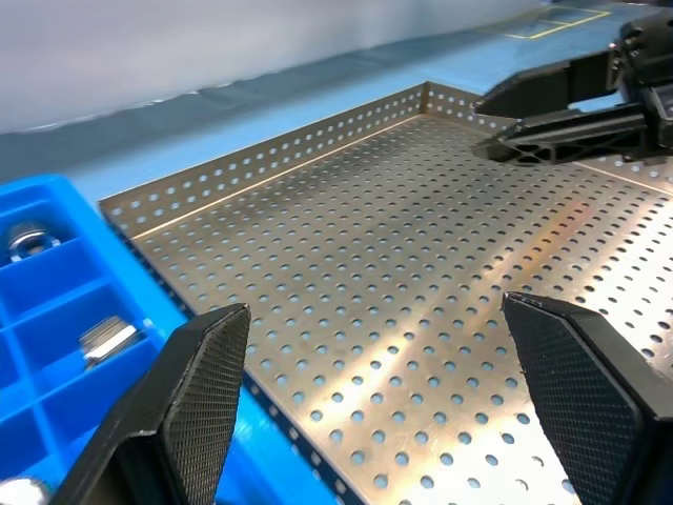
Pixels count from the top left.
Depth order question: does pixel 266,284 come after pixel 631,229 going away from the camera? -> nope
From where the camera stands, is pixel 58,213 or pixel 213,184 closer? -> pixel 58,213
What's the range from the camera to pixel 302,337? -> about 26.6 centimeters
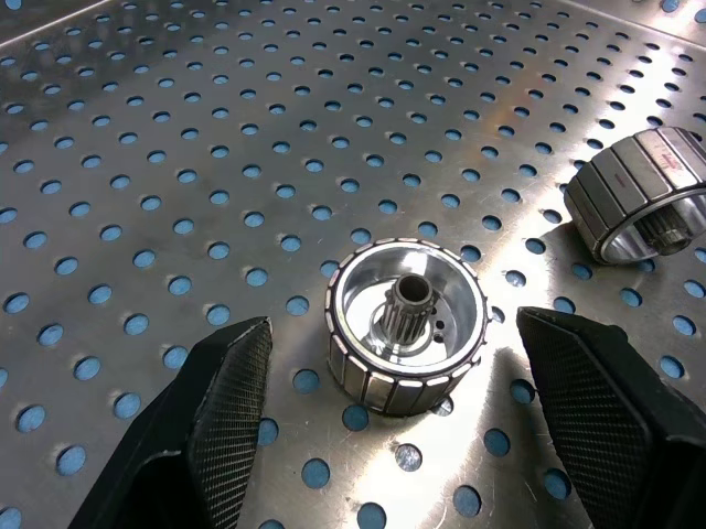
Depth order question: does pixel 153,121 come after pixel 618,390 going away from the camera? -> yep
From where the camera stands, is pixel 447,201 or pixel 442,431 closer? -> pixel 442,431
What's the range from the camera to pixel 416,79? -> about 18.8 centimeters
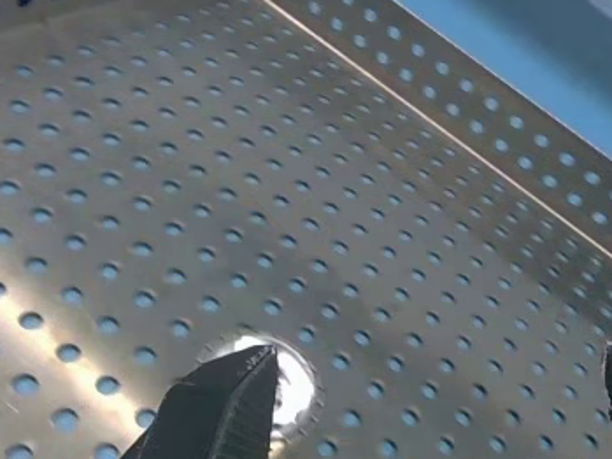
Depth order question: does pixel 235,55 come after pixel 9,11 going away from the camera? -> yep
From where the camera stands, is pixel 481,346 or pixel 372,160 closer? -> pixel 481,346
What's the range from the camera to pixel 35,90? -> about 30.0 centimeters
